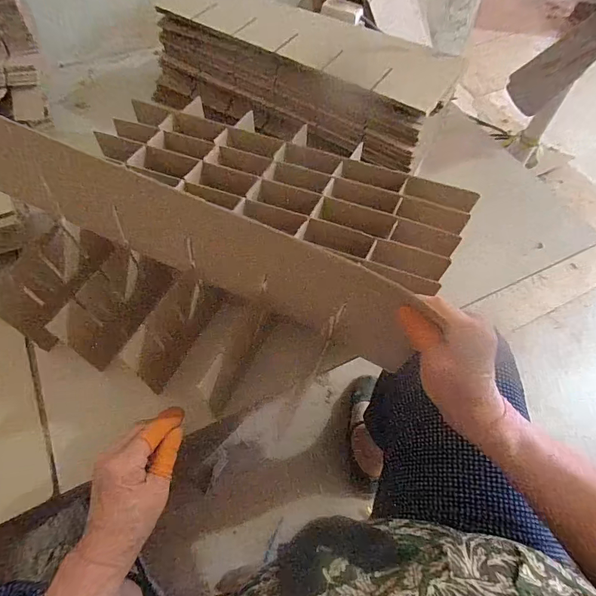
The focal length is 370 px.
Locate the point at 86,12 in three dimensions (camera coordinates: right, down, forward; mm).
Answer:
(-394, -528, 698)

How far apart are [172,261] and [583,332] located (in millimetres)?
968

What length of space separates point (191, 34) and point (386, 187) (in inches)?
16.08

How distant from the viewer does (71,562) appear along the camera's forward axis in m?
0.28

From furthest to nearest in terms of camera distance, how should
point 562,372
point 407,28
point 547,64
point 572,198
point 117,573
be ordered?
point 572,198 → point 407,28 → point 562,372 → point 547,64 → point 117,573

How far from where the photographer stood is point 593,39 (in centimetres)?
57.7

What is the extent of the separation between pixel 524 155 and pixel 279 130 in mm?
570

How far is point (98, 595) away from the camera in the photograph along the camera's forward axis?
27.3cm

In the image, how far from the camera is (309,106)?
0.55 meters

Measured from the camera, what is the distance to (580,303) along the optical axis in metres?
0.95

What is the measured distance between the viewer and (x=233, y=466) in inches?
29.29

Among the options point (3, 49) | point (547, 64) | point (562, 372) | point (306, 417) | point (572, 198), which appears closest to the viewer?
point (3, 49)

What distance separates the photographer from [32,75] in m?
0.56

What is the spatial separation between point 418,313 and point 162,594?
0.68 m

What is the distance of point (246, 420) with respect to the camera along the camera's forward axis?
2.593 feet

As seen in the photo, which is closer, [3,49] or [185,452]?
[3,49]

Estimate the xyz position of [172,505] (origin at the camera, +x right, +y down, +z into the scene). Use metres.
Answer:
(-0.239, 0.396, 0.694)

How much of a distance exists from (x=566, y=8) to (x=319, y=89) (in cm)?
174.0

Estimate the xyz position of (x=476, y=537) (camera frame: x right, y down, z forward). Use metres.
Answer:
(0.120, 0.162, 0.252)

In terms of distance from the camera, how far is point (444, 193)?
17.55 inches

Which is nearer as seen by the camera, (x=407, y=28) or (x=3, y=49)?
(x=3, y=49)

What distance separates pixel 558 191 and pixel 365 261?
1068 mm
